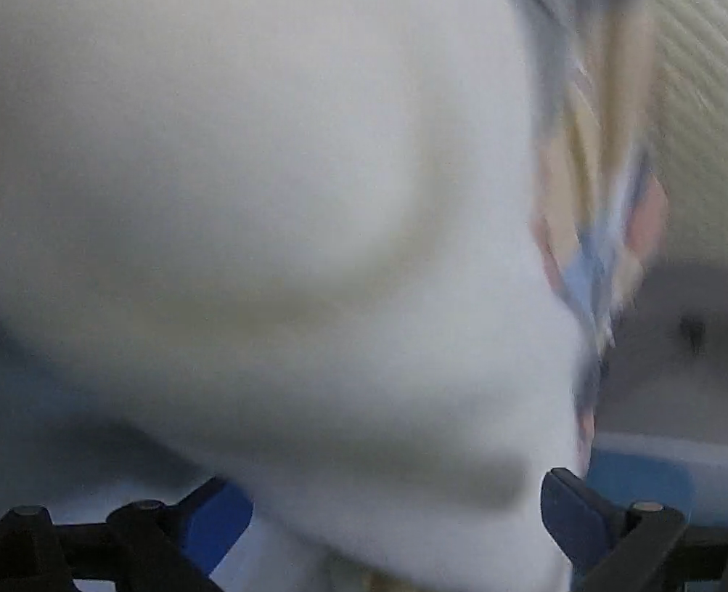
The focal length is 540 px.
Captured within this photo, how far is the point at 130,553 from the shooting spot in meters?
0.075

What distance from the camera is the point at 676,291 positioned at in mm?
1585

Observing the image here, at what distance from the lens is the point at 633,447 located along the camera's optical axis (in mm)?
1575

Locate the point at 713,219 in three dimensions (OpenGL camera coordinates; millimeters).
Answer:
(947, 234, -1253)

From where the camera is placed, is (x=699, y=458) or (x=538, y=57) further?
(x=699, y=458)

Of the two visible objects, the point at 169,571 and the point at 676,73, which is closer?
the point at 169,571

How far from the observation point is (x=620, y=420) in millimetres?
1631

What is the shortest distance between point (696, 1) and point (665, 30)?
4.04 inches

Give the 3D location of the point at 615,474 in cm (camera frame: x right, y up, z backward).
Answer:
(80.6, -56.3, -154.2)

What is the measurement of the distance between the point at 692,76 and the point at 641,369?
1.057m

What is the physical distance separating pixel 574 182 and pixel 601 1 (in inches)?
10.46

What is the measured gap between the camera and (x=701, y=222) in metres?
1.276

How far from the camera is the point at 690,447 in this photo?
1465 millimetres

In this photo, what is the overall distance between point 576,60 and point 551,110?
0.149 metres

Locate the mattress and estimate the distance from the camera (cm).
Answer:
[726,76], 93.9 cm

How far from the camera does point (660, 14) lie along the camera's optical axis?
90.5 centimetres

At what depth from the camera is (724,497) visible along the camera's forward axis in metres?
1.668
